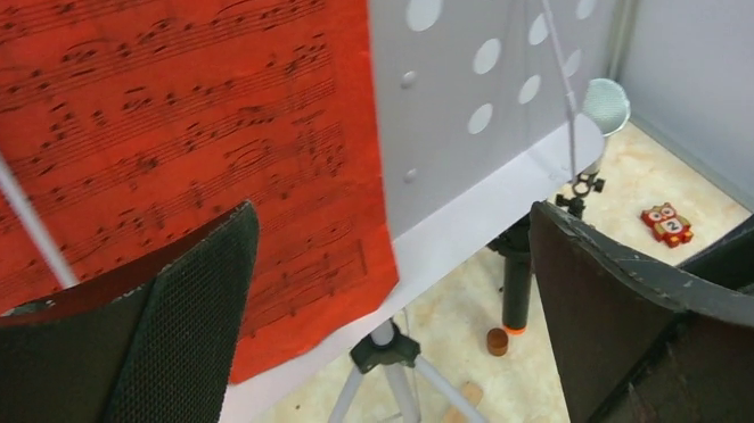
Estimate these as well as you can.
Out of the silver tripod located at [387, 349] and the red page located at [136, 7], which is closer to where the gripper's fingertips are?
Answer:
the red page
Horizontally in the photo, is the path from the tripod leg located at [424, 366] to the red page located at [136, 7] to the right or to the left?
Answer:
left
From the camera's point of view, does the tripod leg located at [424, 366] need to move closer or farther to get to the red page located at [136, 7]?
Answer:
closer
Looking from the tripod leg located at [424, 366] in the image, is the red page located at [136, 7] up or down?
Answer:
up
